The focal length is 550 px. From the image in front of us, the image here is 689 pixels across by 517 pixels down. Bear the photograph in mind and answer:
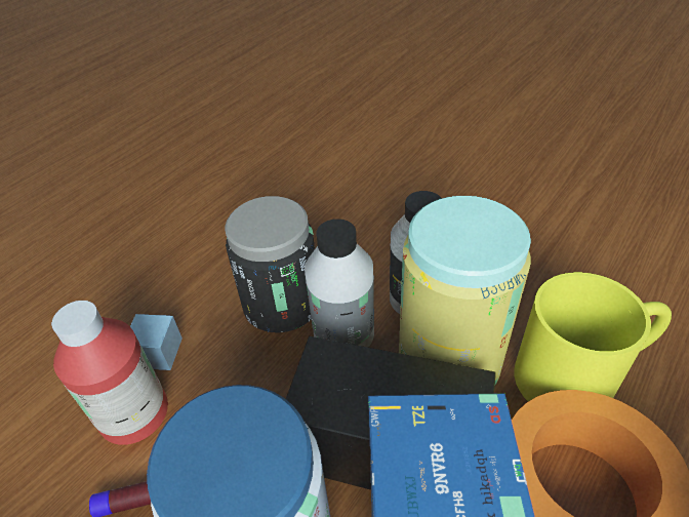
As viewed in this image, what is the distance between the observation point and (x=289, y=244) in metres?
0.43

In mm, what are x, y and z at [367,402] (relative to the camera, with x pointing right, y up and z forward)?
(15, -95, 363)

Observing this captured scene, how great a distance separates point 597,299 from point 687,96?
1.565ft

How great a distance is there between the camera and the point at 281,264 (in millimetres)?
440

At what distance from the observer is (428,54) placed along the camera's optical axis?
883mm

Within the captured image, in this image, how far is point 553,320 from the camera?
1.507 ft

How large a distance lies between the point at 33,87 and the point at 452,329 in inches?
33.38

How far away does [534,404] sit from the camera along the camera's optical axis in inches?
15.41

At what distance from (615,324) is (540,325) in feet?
0.26

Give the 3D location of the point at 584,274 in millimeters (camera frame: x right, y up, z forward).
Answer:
(179, -12, 422)

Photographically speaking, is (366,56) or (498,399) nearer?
(498,399)

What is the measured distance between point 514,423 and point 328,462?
0.13m

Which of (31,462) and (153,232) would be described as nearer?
(31,462)

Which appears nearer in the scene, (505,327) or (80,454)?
(505,327)

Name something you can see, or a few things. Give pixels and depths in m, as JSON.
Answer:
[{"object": "mug", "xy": [586, 325], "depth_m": 0.455}, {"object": "bottle", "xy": [340, 285], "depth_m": 0.420}, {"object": "jar", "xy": [271, 262], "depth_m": 0.439}]

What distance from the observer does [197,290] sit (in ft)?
1.79

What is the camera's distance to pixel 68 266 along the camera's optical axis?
0.58m

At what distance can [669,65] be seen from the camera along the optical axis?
32.07 inches
